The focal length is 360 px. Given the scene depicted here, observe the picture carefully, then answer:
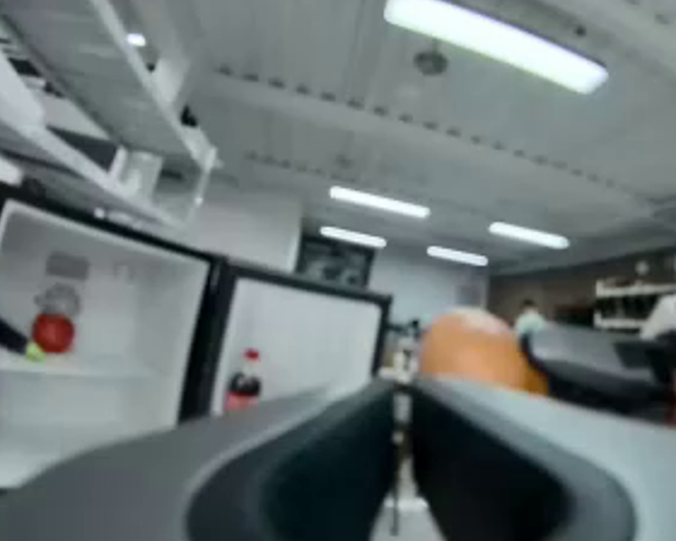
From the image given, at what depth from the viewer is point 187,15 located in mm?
2074

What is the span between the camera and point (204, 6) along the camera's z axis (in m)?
2.046

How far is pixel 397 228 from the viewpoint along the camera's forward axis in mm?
4966

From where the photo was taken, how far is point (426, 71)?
5.592 ft

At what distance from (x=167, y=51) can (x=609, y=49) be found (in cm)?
293.4

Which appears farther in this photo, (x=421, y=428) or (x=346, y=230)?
(x=346, y=230)

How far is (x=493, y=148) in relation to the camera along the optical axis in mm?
3105

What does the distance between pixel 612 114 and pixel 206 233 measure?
5.122 m

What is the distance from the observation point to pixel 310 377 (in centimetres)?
80.2

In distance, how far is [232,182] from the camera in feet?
17.197

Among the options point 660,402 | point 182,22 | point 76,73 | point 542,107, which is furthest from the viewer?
point 542,107

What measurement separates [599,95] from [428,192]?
8.563 feet

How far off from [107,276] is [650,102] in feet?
10.272

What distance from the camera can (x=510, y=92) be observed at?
224.1 centimetres

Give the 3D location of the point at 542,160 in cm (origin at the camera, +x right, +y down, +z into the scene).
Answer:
(202.1, -104.7, 312.8)

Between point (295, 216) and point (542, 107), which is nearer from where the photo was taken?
point (542, 107)

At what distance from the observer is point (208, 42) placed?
2.457 meters

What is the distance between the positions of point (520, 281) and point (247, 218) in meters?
4.239

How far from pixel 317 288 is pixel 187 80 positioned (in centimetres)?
241.8

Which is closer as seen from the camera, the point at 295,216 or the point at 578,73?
the point at 578,73

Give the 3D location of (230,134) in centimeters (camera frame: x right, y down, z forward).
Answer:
(-129.0, -154.5, 401.9)

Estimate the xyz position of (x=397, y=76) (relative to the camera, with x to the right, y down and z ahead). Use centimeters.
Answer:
(41.4, -143.6, 241.0)

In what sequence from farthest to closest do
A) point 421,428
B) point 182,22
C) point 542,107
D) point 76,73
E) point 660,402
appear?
1. point 542,107
2. point 182,22
3. point 76,73
4. point 660,402
5. point 421,428
